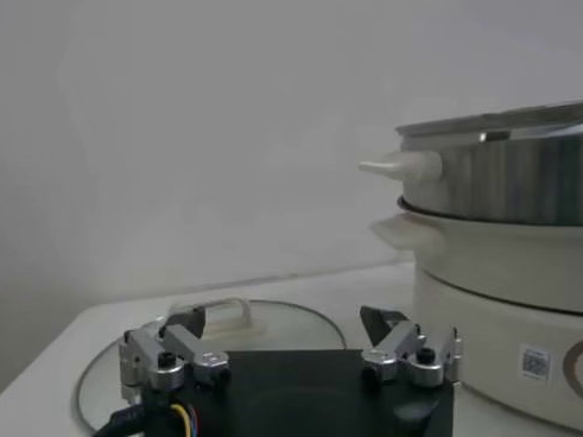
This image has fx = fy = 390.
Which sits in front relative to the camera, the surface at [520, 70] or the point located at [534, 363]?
the point located at [534, 363]
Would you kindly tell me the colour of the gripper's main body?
It is black.
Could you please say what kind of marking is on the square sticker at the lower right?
A QR-style code pattern.
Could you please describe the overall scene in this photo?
A robot gripper with two metal-jointed fingers reaches over a white surface beside a plain wall. Behind it lies a round, clear lid with a handle, and on the right stands a pale cooking appliance with a metal tier on top.
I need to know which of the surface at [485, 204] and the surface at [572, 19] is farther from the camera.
the surface at [572, 19]
